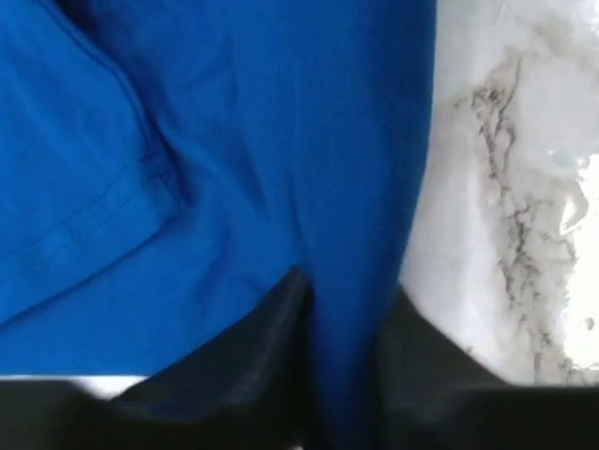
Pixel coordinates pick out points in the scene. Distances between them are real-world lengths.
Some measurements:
d(pixel 386,212, pixel 0,198):
13 centimetres.
depth of pixel 0,198:
20 centimetres.
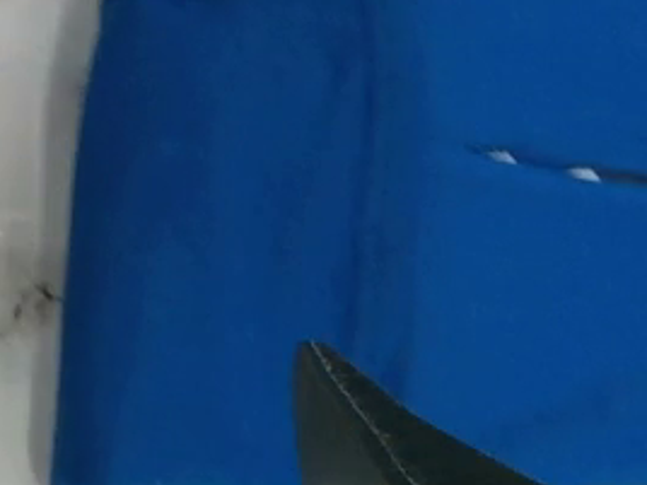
d(pixel 435,131, pixel 187,404):
11 centimetres.
depth of pixel 187,404:
25 centimetres.
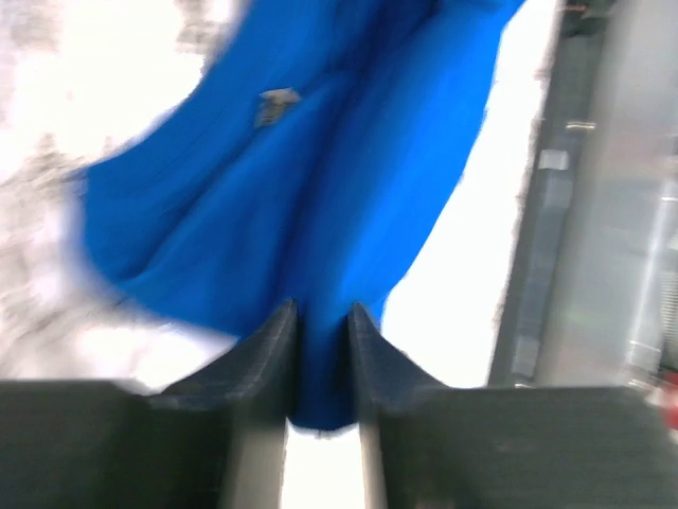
d(pixel 136,17, pixel 22,97):
4 centimetres.
depth of pixel 286,31:
16 centimetres.
